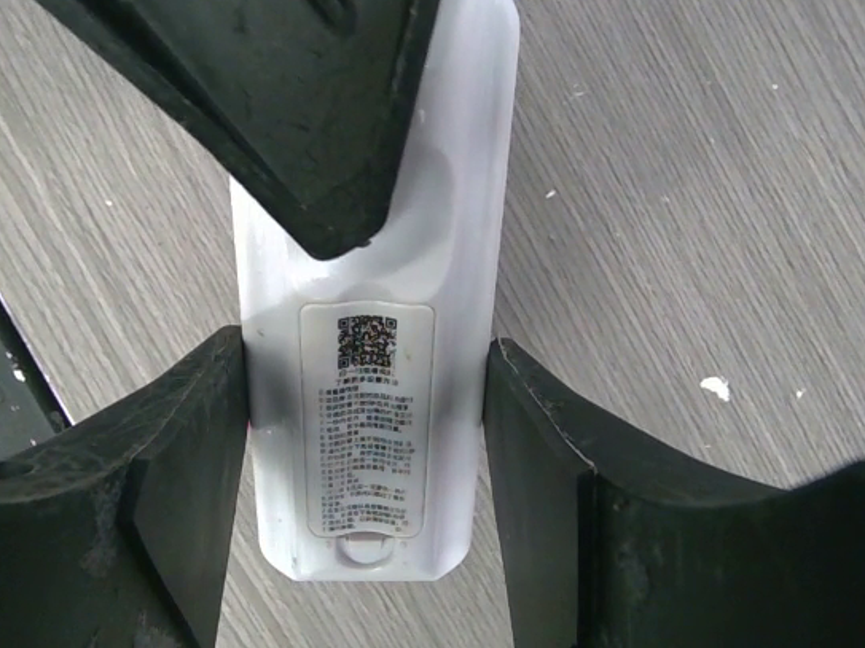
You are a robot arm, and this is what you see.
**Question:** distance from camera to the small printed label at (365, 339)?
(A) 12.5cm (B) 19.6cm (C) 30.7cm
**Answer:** A

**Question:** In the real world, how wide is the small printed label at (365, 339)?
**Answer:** 2.4cm.

